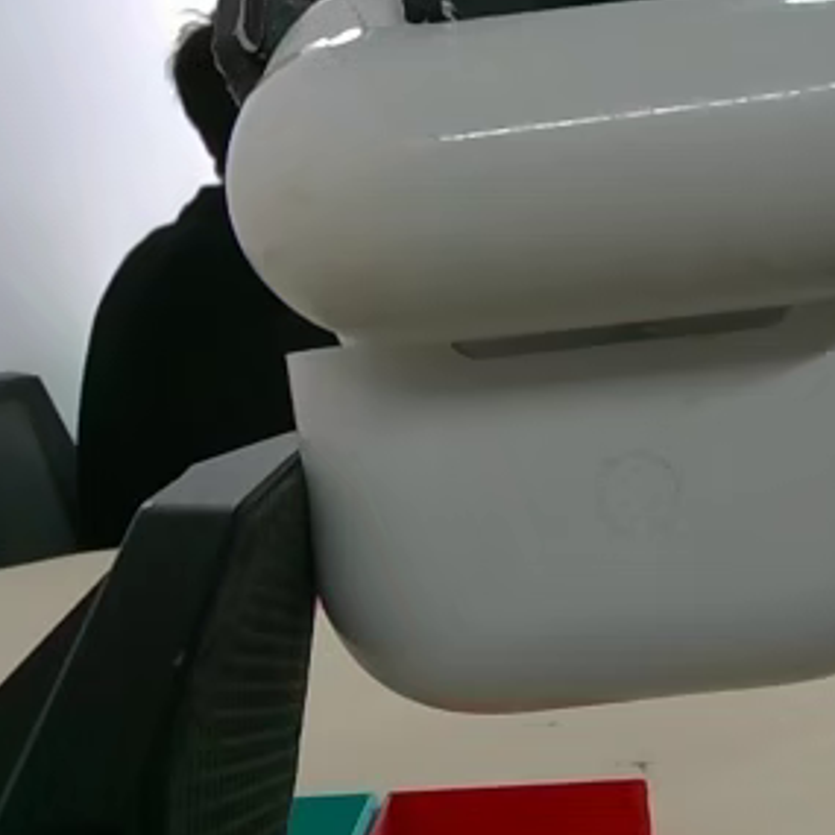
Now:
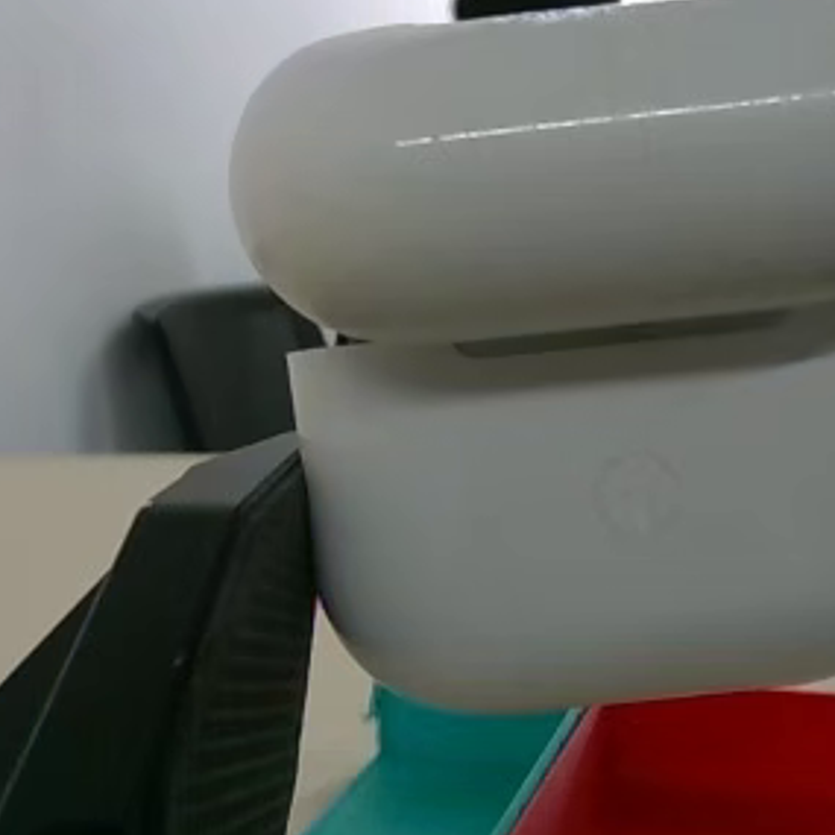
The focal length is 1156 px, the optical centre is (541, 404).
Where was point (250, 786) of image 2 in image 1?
on the gripper
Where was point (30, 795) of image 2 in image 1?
on the gripper
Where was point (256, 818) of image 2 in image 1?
on the gripper
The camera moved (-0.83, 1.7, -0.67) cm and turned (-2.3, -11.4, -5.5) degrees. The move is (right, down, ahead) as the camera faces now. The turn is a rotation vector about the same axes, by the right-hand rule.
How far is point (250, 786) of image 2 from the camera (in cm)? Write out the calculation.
Match in image 1: it moves with the camera, so can't triangulate
Estimated depth ≈ 7.5 cm
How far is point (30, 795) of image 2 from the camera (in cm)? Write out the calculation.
Match in image 1: it moves with the camera, so can't triangulate
Estimated depth ≈ 6.1 cm
